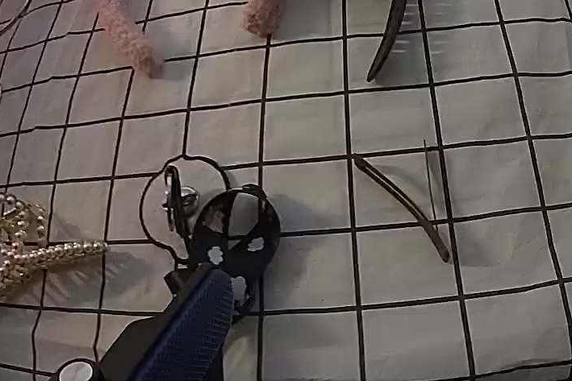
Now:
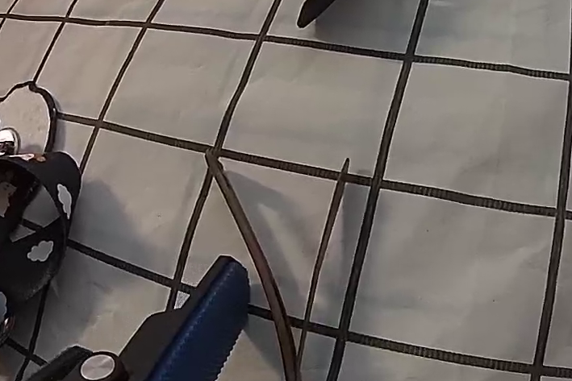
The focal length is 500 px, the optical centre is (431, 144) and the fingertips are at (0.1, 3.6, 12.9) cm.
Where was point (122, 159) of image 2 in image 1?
[287, 178]
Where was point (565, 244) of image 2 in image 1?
[536, 150]
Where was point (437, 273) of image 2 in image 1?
[483, 180]
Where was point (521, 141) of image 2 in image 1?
[500, 111]
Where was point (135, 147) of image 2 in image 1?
[293, 169]
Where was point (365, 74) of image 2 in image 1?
[412, 98]
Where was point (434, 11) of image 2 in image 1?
[434, 57]
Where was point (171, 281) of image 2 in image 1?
[350, 228]
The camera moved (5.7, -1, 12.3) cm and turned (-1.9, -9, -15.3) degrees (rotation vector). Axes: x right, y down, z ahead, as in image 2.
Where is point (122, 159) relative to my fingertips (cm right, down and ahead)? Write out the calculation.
In image 1: (287, 178)
Lens distortion: too large to triangulate
Depth by eye ~ 12.6 cm
Right of the camera ~ -9.1 cm
Down from the camera ~ 0.5 cm
From the fingertips = (right, down, depth) - fingertips = (-9.1, 0.5, 12.6) - (0.1, 3.6, 12.9) = (-9.2, -3.1, -0.3) cm
If I closed now, would that point be between the fingertips? no
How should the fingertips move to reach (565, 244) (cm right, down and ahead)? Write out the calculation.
In image 1: (536, 150)
Lens distortion: small
Corrected for the turn = (536, 150) rotated by (1.9, 9, 15.3) degrees = (617, 173)
Shift in y = 173 - 244 = -71 px
Pixels from centre = 173 - 144 = 29 px
Depth = (focal length * move down - pixels from centre * move ahead) / shift = (500 * (-1) - 29 * 12.3) / (-71) = (-500 - 356.7) / (-71) = -856.7 / (-71) = 12.1 cm
Right of the camera ~ 3.4 cm
Down from the camera ~ 2.5 cm
From the fingertips = (right, down, depth) - fingertips = (3.4, 2.5, 12.1) - (0.1, 3.6, 12.9) = (3.3, -1.1, -0.8) cm
If I closed now, would that point be between the fingertips? maybe
